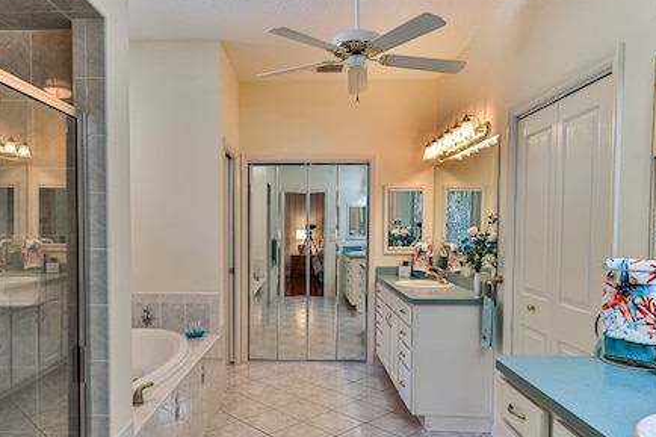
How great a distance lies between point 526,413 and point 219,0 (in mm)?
2841

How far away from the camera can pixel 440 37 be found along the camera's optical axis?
3579 millimetres

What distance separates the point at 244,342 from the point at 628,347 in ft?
11.1

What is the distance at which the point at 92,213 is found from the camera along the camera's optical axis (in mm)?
1467

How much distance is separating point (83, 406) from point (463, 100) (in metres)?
3.46

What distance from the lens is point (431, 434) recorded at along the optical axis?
9.40 feet

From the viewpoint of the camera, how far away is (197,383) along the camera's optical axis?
2.58 metres

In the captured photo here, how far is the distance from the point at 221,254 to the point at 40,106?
2.22 m

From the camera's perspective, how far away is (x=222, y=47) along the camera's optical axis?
3.59 m

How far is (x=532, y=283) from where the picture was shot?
2.59m

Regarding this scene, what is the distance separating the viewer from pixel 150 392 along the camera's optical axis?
6.58ft

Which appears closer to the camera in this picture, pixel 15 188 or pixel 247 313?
pixel 15 188

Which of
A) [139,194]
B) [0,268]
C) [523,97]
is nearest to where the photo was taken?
[0,268]

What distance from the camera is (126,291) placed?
62.6 inches

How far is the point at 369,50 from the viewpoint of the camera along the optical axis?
8.44 feet

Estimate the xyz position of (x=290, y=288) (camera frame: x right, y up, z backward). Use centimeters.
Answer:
(-41, -75, -450)

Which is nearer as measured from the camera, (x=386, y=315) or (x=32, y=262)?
(x=32, y=262)

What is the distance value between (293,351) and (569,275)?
2.89 m

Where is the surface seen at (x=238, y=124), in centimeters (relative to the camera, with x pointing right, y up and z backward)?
(-92, 92, -432)

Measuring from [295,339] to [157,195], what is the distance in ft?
6.83

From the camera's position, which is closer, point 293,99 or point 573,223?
point 573,223

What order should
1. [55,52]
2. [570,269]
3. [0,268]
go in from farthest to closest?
[570,269] → [55,52] → [0,268]

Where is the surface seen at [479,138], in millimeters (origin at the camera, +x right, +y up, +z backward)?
(1082, 566, -3309)
